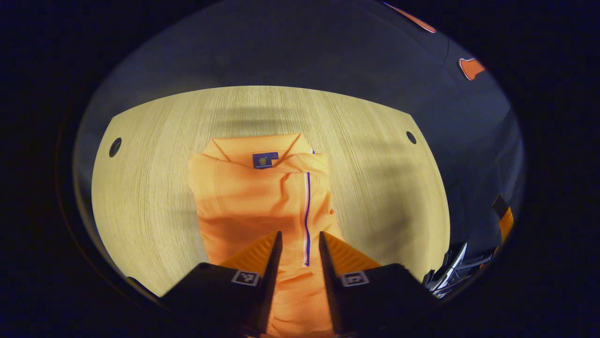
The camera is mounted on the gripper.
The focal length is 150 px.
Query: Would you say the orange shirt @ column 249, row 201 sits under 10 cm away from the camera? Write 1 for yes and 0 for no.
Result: 0
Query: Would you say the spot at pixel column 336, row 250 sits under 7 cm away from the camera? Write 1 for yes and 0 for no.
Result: 0
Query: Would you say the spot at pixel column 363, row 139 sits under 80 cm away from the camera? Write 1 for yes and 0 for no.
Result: 1
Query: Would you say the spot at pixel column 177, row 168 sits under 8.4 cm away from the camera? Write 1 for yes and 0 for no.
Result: 0
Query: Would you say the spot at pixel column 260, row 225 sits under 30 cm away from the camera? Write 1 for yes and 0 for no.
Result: 1
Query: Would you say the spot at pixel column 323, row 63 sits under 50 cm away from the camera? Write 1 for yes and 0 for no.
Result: 1
